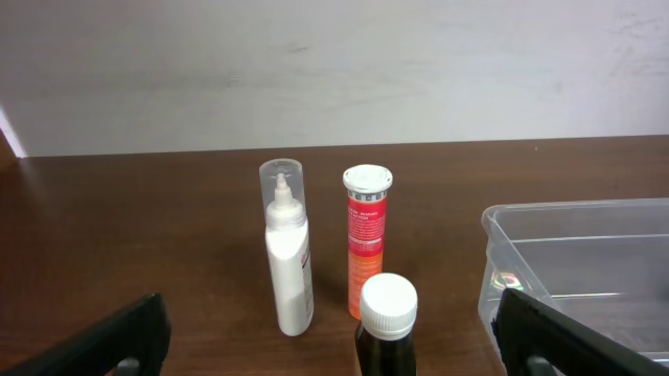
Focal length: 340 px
To push the dark bottle at (389,297) toward the white bottle at (286,231), should I put my hand on the left or right side of the dark bottle at (389,297), as seen from the camera?
A. left B. right
B
Which side of the dark bottle at (389,297) would I tap, right or left as seen in the image, to move it farther from the white bottle at (286,231)?
A. left B. right
A
